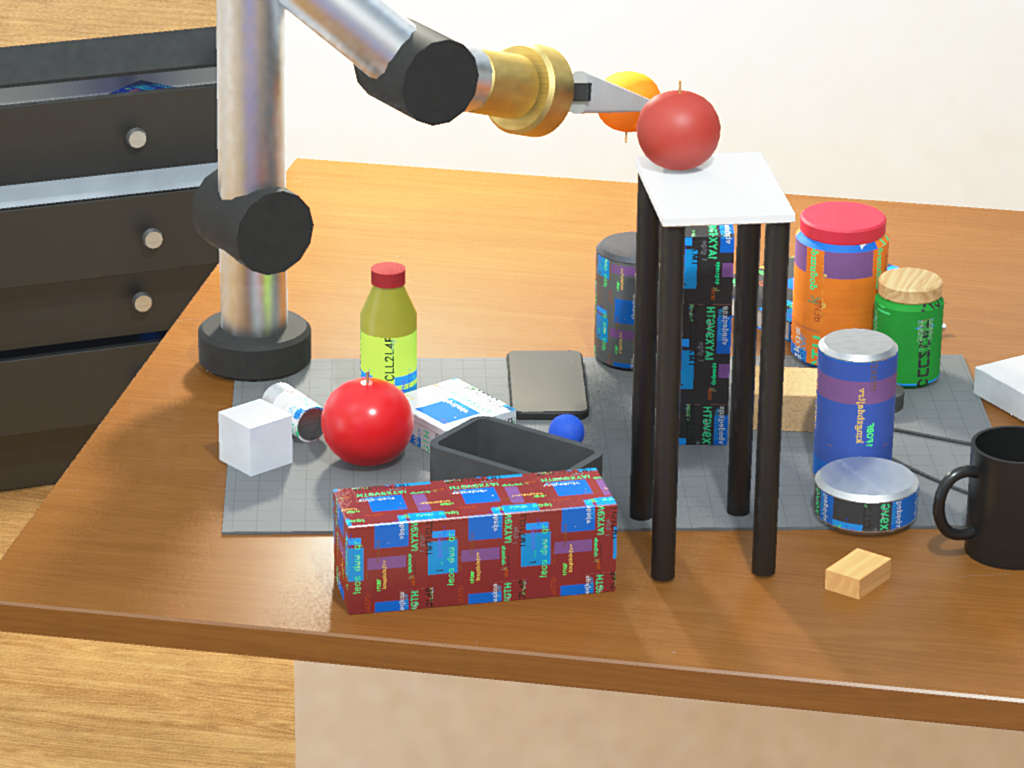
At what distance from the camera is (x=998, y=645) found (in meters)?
2.72

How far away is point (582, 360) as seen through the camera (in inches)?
126.00

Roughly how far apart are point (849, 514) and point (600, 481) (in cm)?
22.0

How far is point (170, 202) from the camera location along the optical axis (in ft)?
15.85

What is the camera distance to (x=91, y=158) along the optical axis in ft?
15.90

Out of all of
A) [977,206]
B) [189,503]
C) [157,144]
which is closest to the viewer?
[189,503]

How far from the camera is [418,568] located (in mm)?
2749

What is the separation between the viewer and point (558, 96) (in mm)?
3196

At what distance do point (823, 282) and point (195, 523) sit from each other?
631 millimetres

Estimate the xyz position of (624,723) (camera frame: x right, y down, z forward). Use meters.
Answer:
(0.124, 0.374, 3.912)

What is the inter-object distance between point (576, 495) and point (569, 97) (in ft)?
1.81

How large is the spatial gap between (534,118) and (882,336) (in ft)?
1.40

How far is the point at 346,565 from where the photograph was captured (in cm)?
274.7

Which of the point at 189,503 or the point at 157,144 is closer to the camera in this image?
the point at 189,503

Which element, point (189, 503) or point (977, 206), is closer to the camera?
point (189, 503)

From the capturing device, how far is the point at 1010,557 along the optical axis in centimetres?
283.2

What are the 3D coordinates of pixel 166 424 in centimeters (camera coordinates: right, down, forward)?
(-30.0, 3.5, 308.6)

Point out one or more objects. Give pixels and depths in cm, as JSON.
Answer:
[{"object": "mug", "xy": [990, 499], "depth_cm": 282.1}, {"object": "can", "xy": [854, 396], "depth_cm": 293.0}]
